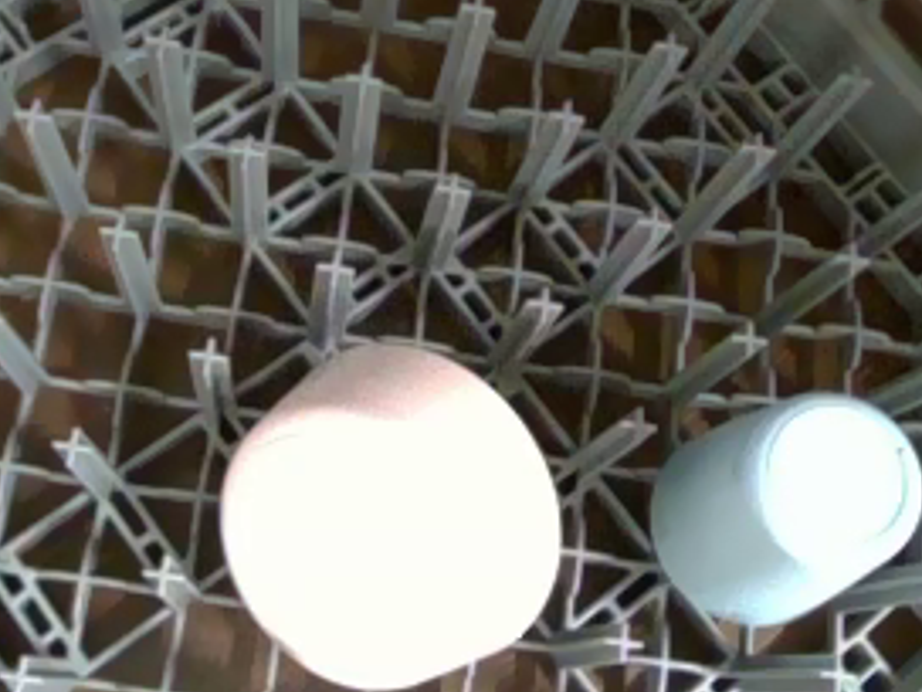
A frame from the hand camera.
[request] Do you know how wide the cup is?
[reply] 6.5 cm.
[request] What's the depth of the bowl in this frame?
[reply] 35.8 cm.
